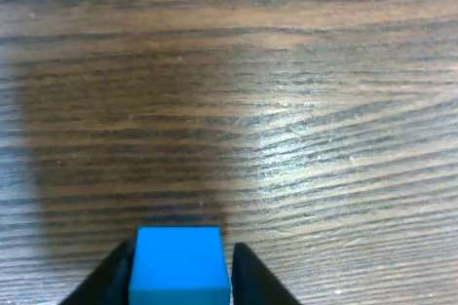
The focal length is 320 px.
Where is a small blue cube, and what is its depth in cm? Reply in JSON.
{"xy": [179, 288], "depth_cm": 7.5}
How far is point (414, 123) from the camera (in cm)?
9.3
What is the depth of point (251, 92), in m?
0.088
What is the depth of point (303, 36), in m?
0.083
